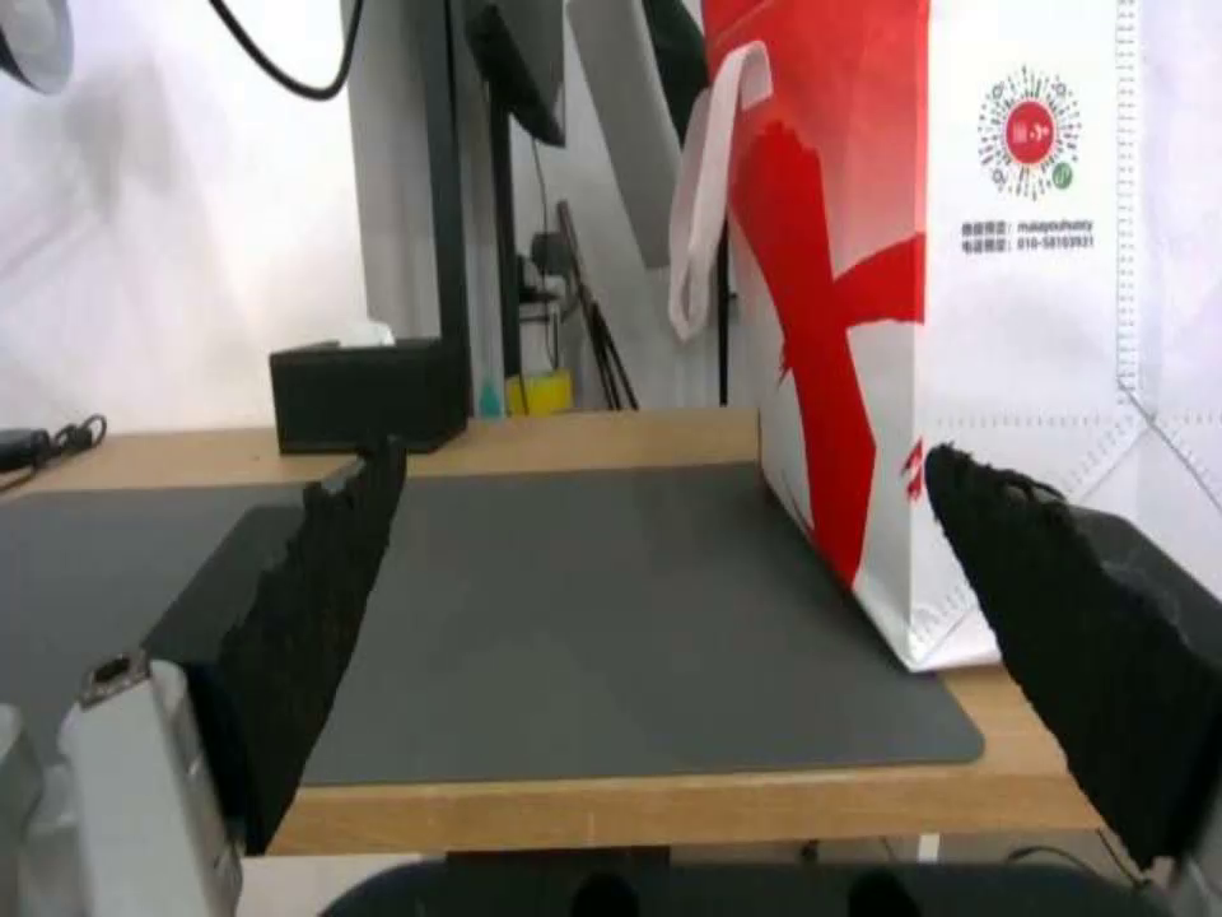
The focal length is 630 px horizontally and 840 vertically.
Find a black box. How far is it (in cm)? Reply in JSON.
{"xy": [345, 399], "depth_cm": 71.7}
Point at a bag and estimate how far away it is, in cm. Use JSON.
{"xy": [923, 163], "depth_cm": 27.9}
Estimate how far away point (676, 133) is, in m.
1.753
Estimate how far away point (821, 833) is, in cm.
25.8
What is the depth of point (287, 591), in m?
0.082
